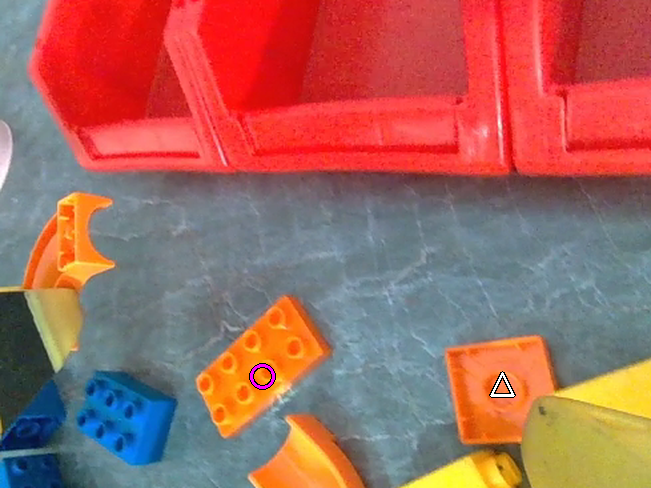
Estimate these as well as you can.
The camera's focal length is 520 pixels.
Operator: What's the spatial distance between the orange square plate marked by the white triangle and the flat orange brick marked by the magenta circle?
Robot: about 9.5cm
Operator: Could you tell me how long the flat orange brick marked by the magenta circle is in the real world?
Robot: about 6.2cm
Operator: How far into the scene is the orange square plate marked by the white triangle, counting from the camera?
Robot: about 17.3cm
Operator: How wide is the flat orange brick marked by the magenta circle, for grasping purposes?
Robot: about 3.3cm
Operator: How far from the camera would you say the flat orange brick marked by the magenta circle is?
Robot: about 22.3cm
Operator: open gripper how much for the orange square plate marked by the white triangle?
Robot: about 3.2cm
